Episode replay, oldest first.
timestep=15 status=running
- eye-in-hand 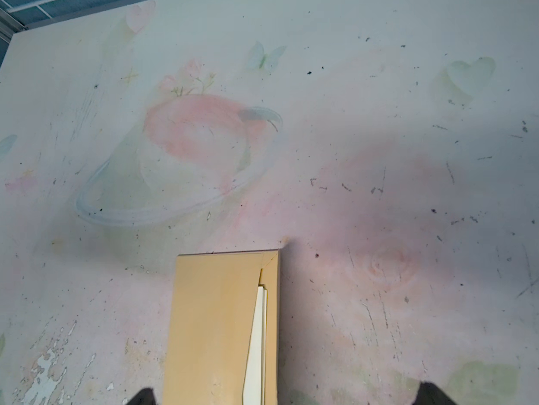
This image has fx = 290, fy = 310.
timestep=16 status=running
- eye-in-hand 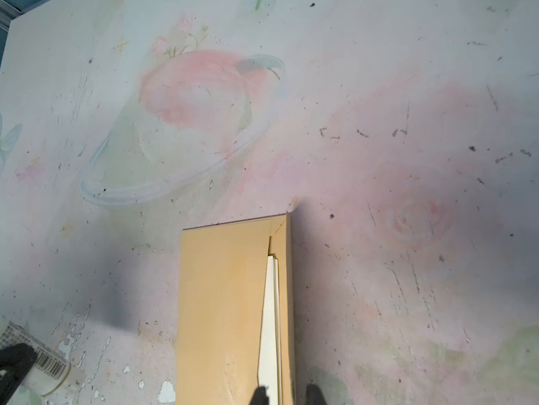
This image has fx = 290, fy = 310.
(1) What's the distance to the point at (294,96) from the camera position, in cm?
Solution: 25.1
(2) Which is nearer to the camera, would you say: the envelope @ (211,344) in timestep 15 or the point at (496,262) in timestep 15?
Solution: point at (496,262) in timestep 15
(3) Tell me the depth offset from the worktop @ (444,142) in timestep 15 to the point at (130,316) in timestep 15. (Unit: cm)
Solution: 6.2
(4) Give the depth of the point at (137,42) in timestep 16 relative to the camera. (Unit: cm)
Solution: 37.5
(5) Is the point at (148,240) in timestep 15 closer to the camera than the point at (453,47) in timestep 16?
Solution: no
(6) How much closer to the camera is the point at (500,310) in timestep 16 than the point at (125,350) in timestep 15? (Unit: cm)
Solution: 13.1
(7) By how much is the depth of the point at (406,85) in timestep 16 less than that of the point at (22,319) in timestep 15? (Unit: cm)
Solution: 14.4
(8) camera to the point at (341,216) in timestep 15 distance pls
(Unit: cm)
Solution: 24.4
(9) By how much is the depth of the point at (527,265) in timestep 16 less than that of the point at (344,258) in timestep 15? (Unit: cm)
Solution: 8.0
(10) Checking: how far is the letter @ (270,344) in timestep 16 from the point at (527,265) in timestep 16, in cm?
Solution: 16.6
